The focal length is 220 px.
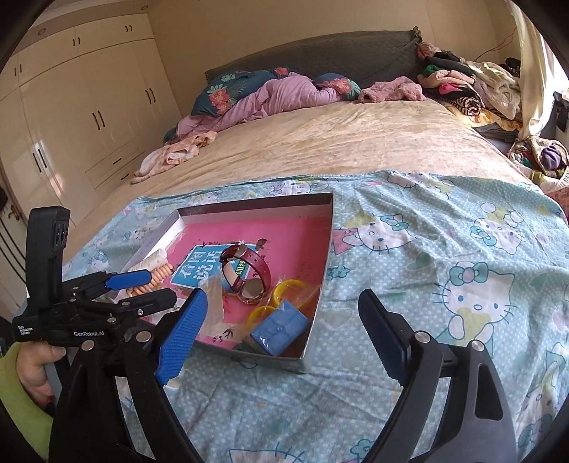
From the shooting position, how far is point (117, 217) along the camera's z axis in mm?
575

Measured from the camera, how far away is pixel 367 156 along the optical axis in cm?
46.6

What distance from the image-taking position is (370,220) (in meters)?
0.283

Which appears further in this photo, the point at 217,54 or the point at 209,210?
the point at 217,54

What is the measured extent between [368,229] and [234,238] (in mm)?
196

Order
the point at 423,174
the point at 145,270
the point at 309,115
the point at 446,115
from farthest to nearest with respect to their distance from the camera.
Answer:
1. the point at 309,115
2. the point at 446,115
3. the point at 423,174
4. the point at 145,270

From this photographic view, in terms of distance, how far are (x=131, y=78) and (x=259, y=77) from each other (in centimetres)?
181.8

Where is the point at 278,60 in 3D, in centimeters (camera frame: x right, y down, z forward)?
(-3.6, -159.3, 153.5)

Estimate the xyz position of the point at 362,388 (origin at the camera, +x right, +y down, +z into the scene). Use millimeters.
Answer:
(63, 121, 131)

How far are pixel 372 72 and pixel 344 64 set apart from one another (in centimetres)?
24.2

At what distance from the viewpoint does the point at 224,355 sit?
0.177 metres

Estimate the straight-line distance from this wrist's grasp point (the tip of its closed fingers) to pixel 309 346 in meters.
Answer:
0.051

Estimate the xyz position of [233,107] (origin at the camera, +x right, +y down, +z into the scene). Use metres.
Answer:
(-0.336, -0.870, 1.297)

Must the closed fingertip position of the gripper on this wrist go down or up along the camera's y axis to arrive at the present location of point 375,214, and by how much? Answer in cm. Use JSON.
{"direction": "up", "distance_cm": 6.5}

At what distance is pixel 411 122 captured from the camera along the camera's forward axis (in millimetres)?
630

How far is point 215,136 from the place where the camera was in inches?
45.37

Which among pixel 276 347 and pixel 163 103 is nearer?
pixel 276 347

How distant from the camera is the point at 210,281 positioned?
24.8 cm

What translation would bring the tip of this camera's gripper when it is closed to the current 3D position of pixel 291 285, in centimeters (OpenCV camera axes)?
(0.8, 1.5, 8.7)

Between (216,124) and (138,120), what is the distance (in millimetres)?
1468

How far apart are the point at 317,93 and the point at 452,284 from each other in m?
1.411

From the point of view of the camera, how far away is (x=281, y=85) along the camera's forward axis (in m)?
1.198

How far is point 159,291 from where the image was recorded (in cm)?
16.4

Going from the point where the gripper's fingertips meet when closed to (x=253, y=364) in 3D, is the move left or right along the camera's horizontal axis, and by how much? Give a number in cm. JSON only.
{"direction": "left", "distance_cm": 2.8}

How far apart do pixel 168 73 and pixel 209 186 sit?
2.852m

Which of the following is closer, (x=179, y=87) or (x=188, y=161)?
(x=188, y=161)

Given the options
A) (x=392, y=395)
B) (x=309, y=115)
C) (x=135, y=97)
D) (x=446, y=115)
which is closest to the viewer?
(x=392, y=395)
